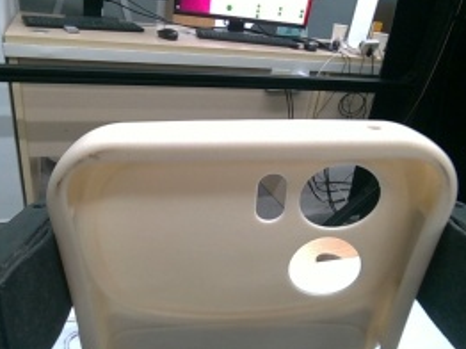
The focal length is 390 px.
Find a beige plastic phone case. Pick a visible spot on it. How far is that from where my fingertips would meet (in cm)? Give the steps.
Where the fingertips would meet: at (237, 210), depth ~ 11.2 cm
Beige plastic phone case: at (210, 326), depth ~ 8.8 cm
Ahead = object depth - fingertip depth = 8.8 - 11.2 = -2.4 cm
Right of the fingertips ~ -0.8 cm
Down from the fingertips ~ 2.5 cm
Straight-line distance = sqrt(ahead**2 + right**2 + down**2) = sqrt((-2.4)**2 + (-0.8)**2 + 2.5**2) = 3.6 cm
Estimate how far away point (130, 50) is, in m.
1.30
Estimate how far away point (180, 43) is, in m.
1.43
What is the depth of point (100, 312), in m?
0.08
